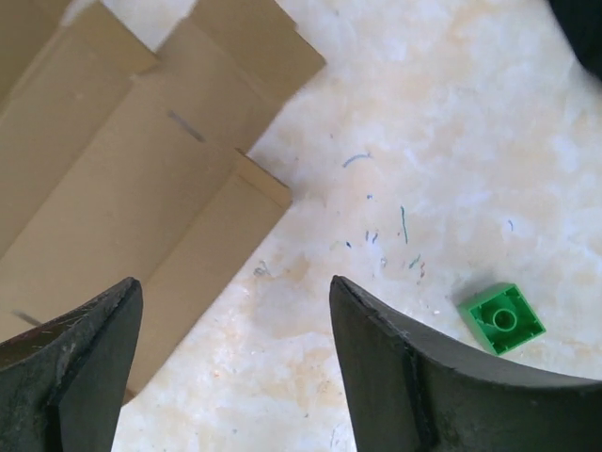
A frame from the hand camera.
> Suppose a camera move to centre the small green cube seen at (497,313) is too small. Which side of centre will the small green cube seen at (497,313) still be on, right or left?
right
> With the least rotation, the arm should get the box seen at (54,176) off the edge of the image. Should the camera yaw left or right?
right
> A hand reaching in from which edge of the photo is less likely to knock the box seen at (54,176), left or right?
right
> If this photo were cropped to just its left half, would most of the small green cube seen at (497,313) survive the crop?
no
